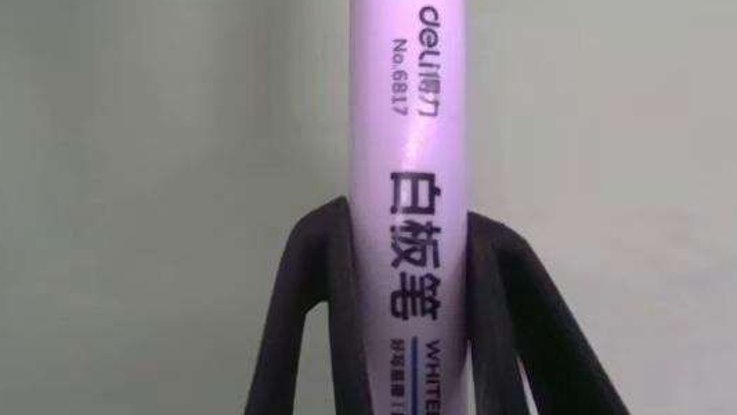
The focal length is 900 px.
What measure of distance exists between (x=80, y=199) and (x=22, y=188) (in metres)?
0.013

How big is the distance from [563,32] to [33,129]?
11.3cm

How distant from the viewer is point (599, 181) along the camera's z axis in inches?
7.23

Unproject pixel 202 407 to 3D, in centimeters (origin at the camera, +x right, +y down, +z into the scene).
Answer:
(-3.5, 4.2, 18.3)

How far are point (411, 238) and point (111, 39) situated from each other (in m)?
0.101

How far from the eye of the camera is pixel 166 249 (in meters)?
0.187

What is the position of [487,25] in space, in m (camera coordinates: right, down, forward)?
(0.024, -0.037, 0.188)

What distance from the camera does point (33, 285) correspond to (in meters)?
0.187

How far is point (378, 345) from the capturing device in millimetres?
120

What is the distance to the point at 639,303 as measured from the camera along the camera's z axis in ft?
0.593

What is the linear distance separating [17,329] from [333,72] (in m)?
0.087

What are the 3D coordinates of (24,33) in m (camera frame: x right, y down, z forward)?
(-0.075, -0.037, 0.192)

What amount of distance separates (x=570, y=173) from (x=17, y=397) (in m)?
0.125

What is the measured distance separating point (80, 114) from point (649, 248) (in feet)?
0.399

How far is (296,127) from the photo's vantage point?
0.616 ft

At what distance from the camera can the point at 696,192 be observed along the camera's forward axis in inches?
7.19

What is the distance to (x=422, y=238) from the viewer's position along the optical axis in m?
0.121

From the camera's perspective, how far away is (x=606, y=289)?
0.595ft
